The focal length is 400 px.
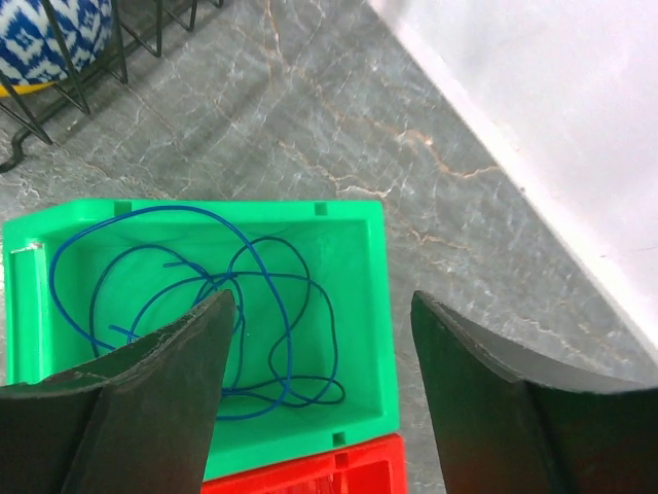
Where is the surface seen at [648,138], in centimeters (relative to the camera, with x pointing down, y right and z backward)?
(-7.8, 22.8, -28.3)

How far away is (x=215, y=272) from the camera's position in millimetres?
252

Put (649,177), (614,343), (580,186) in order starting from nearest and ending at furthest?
(649,177) < (580,186) < (614,343)

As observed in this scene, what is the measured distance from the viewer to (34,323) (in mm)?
181

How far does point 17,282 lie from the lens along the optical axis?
0.609 feet

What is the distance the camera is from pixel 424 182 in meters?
0.323

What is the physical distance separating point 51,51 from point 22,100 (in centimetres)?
5.8

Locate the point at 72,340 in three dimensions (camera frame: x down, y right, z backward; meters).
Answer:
(0.046, -0.129, -0.201)

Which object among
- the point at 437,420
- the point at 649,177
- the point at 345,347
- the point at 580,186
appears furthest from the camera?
the point at 580,186

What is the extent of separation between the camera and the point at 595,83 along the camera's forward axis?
27.7 centimetres

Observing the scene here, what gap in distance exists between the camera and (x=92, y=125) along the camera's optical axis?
0.774ft

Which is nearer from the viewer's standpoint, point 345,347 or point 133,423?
point 133,423

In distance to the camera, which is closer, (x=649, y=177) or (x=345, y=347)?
(x=345, y=347)

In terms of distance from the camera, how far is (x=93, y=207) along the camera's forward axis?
0.163 meters

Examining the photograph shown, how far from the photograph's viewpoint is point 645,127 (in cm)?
27.8

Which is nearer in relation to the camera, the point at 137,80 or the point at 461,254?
the point at 137,80

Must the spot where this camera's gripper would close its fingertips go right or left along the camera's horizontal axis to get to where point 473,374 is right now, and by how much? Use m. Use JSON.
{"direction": "right", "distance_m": 0.034}

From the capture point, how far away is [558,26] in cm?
26.5

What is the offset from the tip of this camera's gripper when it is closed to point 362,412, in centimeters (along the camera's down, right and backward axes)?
(6.5, 2.0, -6.0)

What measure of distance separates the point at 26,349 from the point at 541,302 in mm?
375

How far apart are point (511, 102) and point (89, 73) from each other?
0.305 m

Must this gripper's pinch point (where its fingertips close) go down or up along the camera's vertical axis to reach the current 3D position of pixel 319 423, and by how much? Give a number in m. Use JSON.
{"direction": "down", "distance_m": 0.066}

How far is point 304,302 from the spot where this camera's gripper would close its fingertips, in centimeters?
12.4

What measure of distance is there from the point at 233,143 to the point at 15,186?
125mm

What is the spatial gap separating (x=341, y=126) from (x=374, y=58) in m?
0.068

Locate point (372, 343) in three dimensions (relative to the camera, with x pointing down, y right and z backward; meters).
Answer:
(0.049, 0.023, -0.207)

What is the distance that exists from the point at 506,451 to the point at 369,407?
0.473 ft
